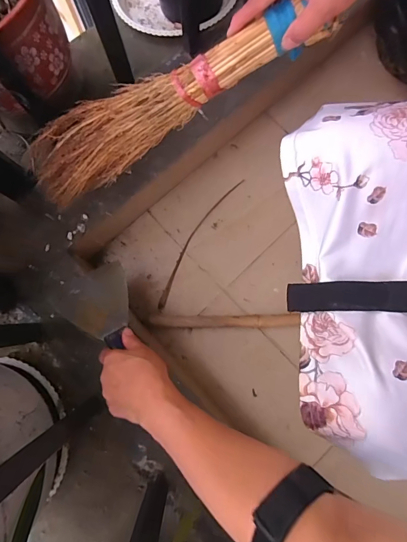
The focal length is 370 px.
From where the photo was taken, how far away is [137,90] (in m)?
0.398

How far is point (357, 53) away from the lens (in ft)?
2.295

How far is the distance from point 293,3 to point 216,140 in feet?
1.171

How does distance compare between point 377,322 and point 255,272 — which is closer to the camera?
point 377,322

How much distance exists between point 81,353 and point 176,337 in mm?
176

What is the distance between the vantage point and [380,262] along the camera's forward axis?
1.355 feet

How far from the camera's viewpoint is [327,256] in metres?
0.408

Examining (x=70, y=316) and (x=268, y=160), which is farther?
(x=268, y=160)

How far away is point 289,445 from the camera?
0.616m

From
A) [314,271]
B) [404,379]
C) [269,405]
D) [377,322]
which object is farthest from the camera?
[269,405]

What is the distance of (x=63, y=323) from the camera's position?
1.689ft

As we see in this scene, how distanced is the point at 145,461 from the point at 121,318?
188mm

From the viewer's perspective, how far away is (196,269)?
0.660 m

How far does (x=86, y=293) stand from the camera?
533 millimetres

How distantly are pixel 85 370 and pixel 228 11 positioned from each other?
589 millimetres

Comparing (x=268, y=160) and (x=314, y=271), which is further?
(x=268, y=160)

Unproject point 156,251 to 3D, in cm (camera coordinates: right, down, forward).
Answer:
(-8.6, -3.8, 66.2)

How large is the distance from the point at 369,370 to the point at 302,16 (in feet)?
1.074

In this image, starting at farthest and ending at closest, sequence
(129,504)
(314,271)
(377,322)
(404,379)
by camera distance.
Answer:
(129,504) → (314,271) → (377,322) → (404,379)

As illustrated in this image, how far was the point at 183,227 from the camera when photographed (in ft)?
2.184

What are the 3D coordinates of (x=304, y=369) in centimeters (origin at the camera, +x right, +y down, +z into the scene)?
(10.1, 9.7, 37.9)

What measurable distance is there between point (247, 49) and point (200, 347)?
1.504 feet

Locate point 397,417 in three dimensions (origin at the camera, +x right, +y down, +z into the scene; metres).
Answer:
(0.165, 0.123, 0.327)
